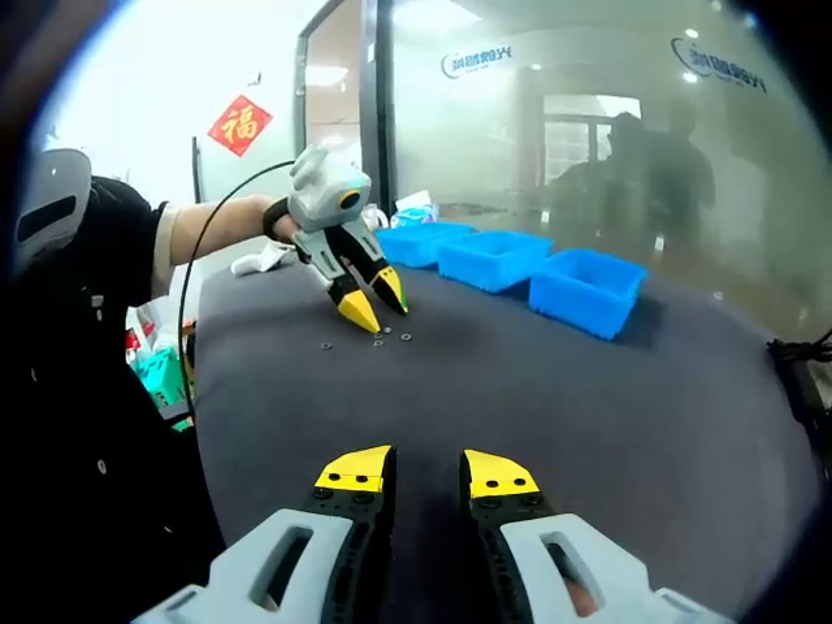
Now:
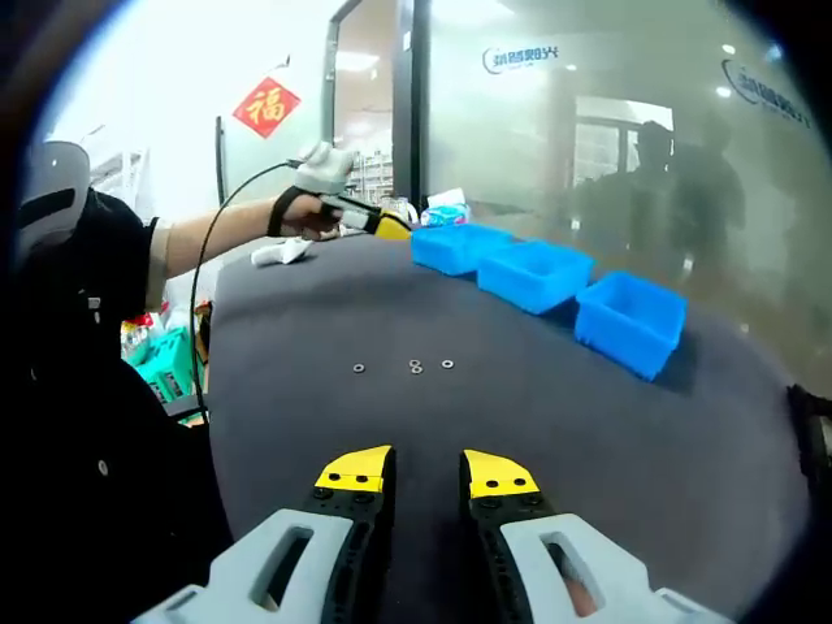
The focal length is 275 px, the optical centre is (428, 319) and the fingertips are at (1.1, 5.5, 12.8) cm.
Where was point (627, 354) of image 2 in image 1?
[583, 318]
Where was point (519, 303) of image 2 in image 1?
[478, 284]
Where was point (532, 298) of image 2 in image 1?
[489, 277]
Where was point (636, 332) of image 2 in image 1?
[588, 294]
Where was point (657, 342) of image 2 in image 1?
[610, 301]
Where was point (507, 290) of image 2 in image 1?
[466, 273]
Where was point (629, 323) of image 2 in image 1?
[581, 286]
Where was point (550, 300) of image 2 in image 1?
[507, 278]
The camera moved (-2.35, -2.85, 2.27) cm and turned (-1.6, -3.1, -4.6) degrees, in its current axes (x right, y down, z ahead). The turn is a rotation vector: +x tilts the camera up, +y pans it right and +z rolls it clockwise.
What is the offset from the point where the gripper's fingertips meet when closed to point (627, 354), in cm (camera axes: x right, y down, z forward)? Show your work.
In image 1: (583, 318)
Lens distortion: too large to triangulate
Depth ≈ 22.1 cm
Right of the camera ≈ 19.8 cm
Down from the camera ≈ 3.4 cm
From the fingertips = (right, down, depth) - fingertips = (19.8, 3.4, 22.1) - (1.1, 5.5, 12.8) = (18.7, -2.1, 9.3) cm
Would the fingertips close on that exact spot? no
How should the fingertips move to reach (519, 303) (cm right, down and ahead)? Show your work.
In image 1: (478, 284)
Lens distortion: too large to triangulate
Depth ≈ 33.1 cm
Right of the camera ≈ 11.4 cm
Down from the camera ≈ -2.0 cm
From the fingertips = (right, down, depth) - fingertips = (11.4, -2.0, 33.1) - (1.1, 5.5, 12.8) = (10.3, -7.5, 20.3) cm
Would the fingertips close on that exact spot? no
